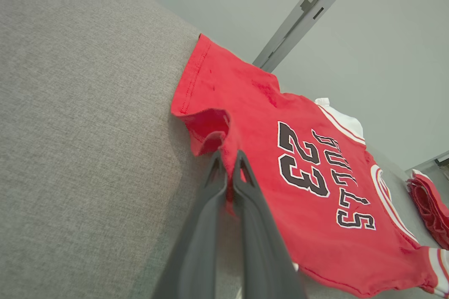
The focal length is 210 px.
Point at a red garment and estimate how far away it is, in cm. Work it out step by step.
Pixel: (441, 224)
Edge pixels: (423, 220), (446, 206)
Span in pixels = √((446 − 423)² + (220 − 206)²) = 27 px
Physical span ≈ 5.2 cm
Distance from the camera = focal length × physical span ÷ span in pixels = 210 × 5.2 ÷ 27 = 40.4 cm
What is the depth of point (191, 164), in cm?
18.4
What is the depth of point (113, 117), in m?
0.169
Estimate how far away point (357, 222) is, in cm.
25.7
